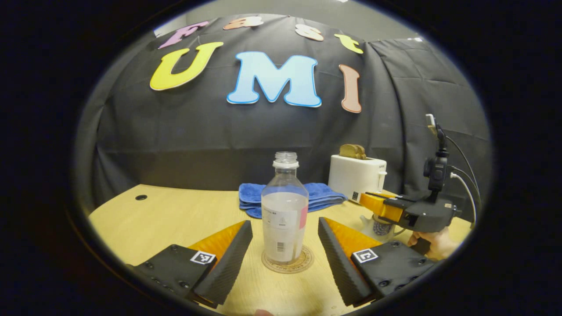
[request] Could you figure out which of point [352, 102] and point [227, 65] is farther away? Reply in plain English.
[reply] In this photo, of point [352, 102] and point [227, 65], the more distant one is point [352, 102].
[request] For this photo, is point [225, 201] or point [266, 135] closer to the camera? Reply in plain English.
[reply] Between point [225, 201] and point [266, 135], the one more in the foreground is point [225, 201].
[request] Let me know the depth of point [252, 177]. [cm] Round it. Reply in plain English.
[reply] The depth of point [252, 177] is 54 centimetres.
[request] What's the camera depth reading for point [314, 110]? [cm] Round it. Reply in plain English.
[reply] The distance between the lens and point [314, 110] is 54 centimetres.
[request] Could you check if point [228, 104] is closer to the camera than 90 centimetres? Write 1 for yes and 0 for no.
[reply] 1
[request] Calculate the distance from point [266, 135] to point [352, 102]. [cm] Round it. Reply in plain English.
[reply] The distance from point [266, 135] to point [352, 102] is 45 centimetres.
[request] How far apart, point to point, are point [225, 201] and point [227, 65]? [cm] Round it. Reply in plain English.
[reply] The vector from point [225, 201] to point [227, 65] has a length of 63 centimetres.
